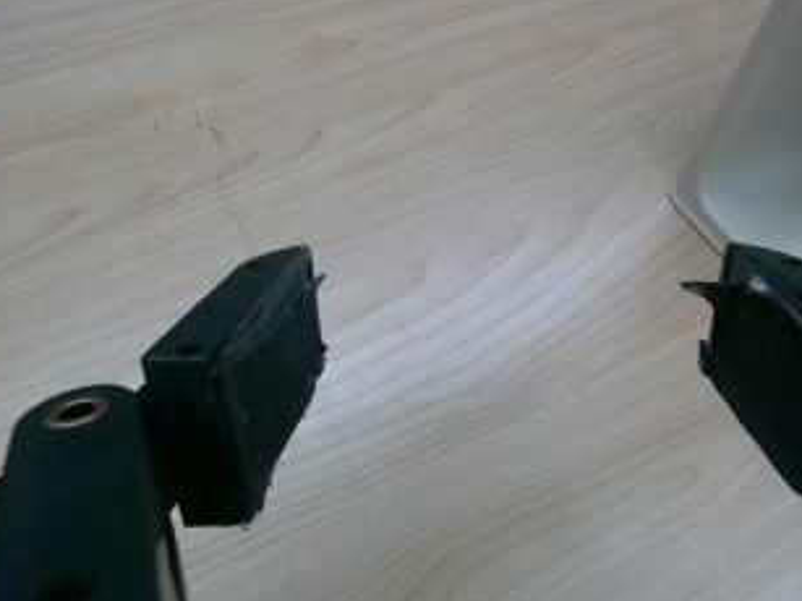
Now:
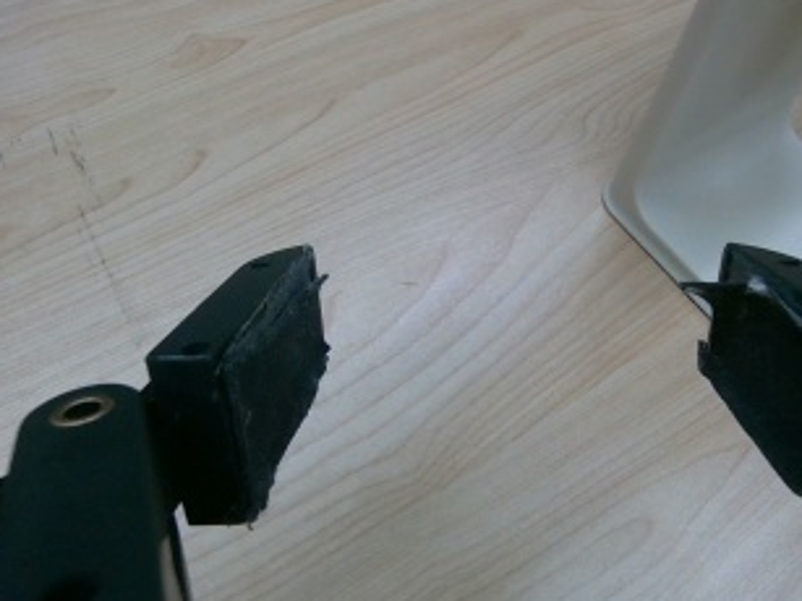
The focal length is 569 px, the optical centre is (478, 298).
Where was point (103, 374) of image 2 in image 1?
hidden
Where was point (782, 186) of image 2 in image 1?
out of view
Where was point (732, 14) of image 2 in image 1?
[798, 22]
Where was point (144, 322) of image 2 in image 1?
hidden
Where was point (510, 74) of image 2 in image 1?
[589, 81]
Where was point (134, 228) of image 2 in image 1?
[261, 190]
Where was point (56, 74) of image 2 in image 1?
[202, 63]
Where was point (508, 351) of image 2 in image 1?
[576, 314]
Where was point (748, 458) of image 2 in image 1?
hidden
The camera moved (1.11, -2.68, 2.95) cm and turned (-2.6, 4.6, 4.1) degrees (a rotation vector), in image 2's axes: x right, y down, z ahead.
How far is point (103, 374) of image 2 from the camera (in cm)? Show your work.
Same point in image 1: hidden, so can't triangulate
Depth ≈ 20.1 cm
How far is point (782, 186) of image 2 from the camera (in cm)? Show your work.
Same point in image 1: out of view, so can't triangulate
Depth ≈ 25.6 cm
